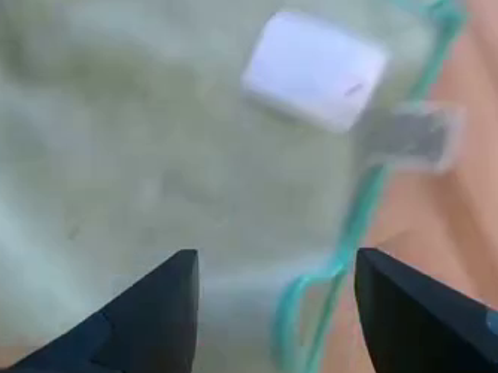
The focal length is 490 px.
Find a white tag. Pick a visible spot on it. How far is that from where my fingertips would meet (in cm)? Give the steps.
Where the fingertips would meet: pixel (280, 269), depth ~ 10.9 cm
White tag: pixel (315, 66), depth ~ 20.7 cm
Forward = object depth - fingertip depth = 20.7 - 10.9 = 9.8 cm
Right of the fingertips ~ 2.5 cm
Down from the fingertips ~ -7.0 cm
Distance = sqrt(forward**2 + right**2 + down**2) = sqrt(9.8**2 + 2.5**2 + (-7.0)**2) = 12.3 cm
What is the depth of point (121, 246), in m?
0.205
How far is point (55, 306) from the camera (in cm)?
20.4
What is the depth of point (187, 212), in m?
0.206
